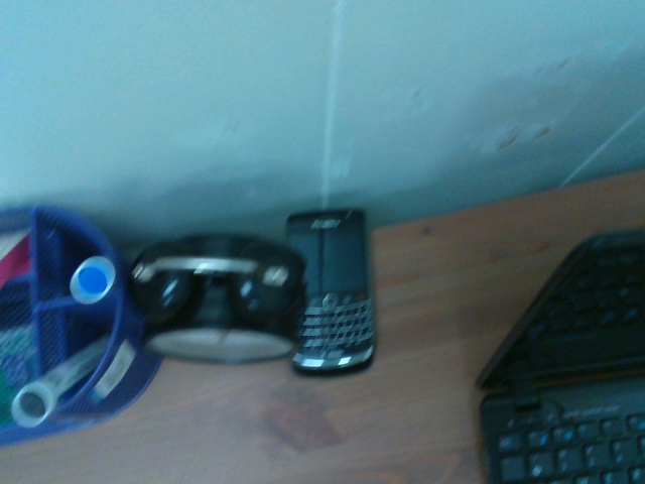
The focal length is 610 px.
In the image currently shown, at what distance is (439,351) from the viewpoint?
0.433m

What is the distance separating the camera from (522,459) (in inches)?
15.04

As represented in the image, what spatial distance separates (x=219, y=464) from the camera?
403mm

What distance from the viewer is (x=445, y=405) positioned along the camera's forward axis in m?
0.421

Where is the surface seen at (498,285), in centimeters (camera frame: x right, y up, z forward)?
(12.8, -3.6, 44.9)

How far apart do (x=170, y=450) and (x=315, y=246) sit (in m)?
0.167

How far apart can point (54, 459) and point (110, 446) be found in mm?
36

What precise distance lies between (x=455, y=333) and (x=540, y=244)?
0.096m

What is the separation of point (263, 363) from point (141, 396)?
0.278 feet

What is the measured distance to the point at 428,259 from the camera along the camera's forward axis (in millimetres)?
454

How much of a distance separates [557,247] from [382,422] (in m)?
0.186

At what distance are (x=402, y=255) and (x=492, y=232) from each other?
0.071m

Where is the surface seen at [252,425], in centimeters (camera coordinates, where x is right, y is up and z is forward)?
(-4.8, -12.7, 41.2)

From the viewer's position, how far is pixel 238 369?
1.386ft

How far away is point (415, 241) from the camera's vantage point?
0.458 meters

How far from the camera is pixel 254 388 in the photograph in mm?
419

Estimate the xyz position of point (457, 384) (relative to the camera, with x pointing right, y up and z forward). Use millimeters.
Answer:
(92, -103, 425)

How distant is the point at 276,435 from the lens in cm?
41.0
